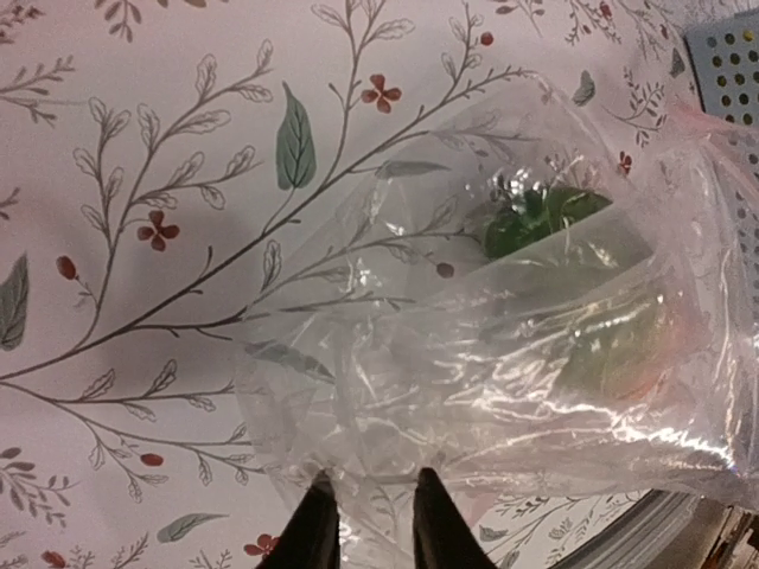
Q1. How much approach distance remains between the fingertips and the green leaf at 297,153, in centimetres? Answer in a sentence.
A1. Ignoring sideways offset, the green leaf at 297,153 is ahead of the fingertips along the gripper's pointing direction by 6.7 centimetres.

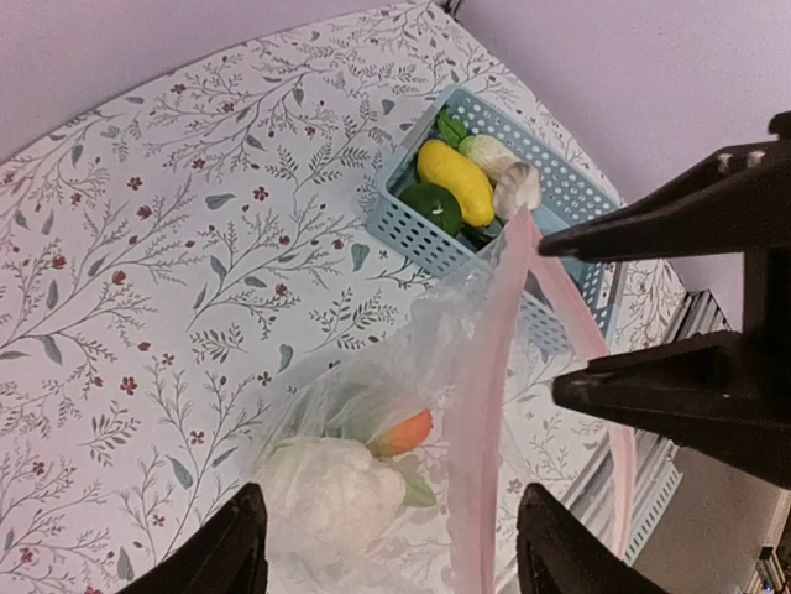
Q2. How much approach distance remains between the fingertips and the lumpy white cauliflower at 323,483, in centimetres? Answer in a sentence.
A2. Ignoring sideways offset, the lumpy white cauliflower at 323,483 is ahead of the fingertips along the gripper's pointing direction by 13.8 centimetres.

